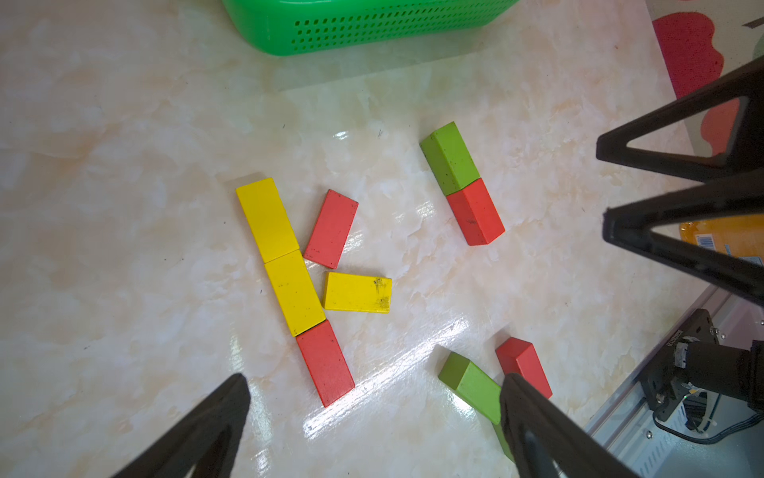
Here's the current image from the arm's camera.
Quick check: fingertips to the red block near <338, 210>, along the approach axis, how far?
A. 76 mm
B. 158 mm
B. 158 mm
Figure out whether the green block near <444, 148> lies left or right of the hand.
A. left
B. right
B. right
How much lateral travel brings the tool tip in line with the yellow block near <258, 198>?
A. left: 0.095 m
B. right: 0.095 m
A. left: 0.095 m
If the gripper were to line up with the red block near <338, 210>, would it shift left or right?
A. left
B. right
A. left
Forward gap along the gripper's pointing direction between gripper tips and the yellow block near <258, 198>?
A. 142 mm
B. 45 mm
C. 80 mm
A. 142 mm
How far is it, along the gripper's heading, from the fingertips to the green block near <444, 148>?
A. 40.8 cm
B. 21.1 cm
B. 21.1 cm
